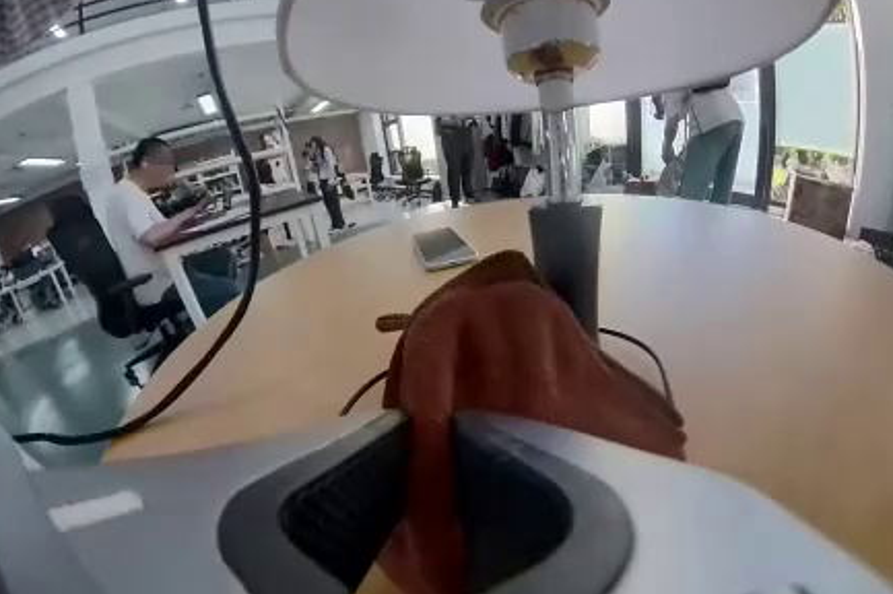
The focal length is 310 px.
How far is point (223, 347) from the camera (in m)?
0.310
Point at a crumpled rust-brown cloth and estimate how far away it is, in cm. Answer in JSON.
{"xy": [502, 347], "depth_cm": 11.3}
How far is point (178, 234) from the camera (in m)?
1.175
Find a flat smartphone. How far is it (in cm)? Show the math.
Position in the image: (446, 246)
Edge pixels: (417, 253), (468, 243)
Size in pixels = √((468 - 417)² + (253 - 243)²) = 52 px
Real size ≈ 8.1 cm
Distance = focal length × real size / size in pixels = 310 × 8.1 / 52 = 48.3 cm
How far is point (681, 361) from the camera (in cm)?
19.3
